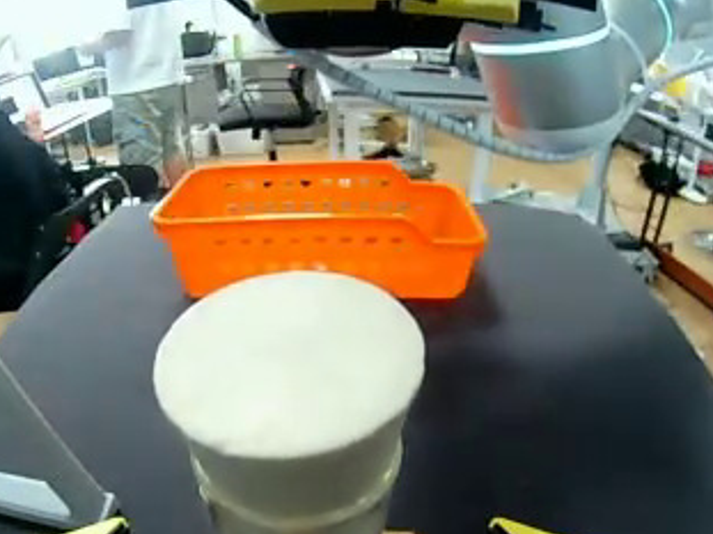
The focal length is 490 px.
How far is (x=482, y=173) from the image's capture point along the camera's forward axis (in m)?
1.886

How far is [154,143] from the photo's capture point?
1941 millimetres

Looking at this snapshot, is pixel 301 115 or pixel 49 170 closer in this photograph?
pixel 49 170

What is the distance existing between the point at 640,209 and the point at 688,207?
0.753 m

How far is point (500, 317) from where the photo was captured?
43.3cm

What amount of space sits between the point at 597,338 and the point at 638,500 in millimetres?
179

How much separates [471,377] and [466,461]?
83 millimetres

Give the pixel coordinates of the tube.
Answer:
(287, 466)

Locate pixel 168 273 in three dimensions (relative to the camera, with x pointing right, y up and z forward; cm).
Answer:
(-19.8, -0.4, 49.1)

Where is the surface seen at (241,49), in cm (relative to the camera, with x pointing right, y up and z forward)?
(-90.4, 187.7, 376.1)

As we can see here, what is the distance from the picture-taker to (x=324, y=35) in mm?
141

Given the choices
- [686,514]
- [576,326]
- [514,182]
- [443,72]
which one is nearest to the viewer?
[686,514]

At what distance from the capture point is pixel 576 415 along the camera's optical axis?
0.325m

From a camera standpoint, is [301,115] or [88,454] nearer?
[88,454]

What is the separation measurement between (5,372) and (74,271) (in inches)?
14.10

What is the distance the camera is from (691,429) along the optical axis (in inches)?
12.14

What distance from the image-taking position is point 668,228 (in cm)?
280.9

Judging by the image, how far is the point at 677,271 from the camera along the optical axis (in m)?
2.132
